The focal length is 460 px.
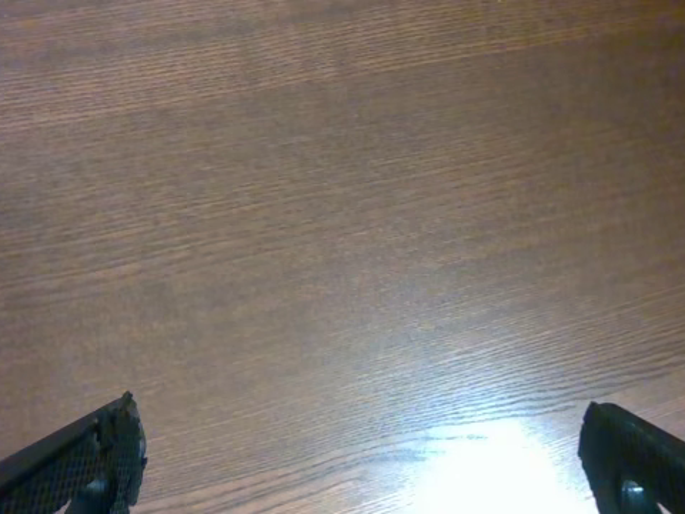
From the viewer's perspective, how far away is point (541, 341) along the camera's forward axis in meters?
0.342

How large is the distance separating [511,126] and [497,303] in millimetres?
131

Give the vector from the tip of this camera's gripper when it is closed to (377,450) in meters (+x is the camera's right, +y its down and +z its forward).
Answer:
(0.020, 0.101, 0.227)

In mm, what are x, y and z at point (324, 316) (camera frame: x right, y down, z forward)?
(-12, 40, 314)

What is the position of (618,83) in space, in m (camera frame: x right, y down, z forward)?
(0.217, -0.136, 0.350)

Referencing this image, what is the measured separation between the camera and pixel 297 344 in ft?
1.022

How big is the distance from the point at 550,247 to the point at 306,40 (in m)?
0.230

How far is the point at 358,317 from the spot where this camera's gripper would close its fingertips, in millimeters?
223

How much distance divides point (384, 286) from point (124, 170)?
182 mm

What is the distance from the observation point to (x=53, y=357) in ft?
0.942

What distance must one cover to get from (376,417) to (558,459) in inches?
5.97

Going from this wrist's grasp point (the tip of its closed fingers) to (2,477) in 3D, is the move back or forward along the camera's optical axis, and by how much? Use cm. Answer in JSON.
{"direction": "back", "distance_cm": 3.1}

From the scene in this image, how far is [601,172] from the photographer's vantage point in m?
0.349

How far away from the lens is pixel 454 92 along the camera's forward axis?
0.326m

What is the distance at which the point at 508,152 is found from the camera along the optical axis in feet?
1.098

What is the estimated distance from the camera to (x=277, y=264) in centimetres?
30.8

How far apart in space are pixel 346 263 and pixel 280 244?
46 millimetres

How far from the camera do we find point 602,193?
1.146 ft

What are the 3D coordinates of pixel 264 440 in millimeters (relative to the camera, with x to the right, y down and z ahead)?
(-51, 121, 309)

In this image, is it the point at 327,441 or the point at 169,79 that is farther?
the point at 327,441

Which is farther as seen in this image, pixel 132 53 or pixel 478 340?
pixel 478 340

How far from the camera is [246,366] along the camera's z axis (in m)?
0.306

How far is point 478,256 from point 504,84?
12.7cm

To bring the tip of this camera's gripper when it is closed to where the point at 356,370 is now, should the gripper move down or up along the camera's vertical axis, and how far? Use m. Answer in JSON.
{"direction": "down", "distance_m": 0.043}
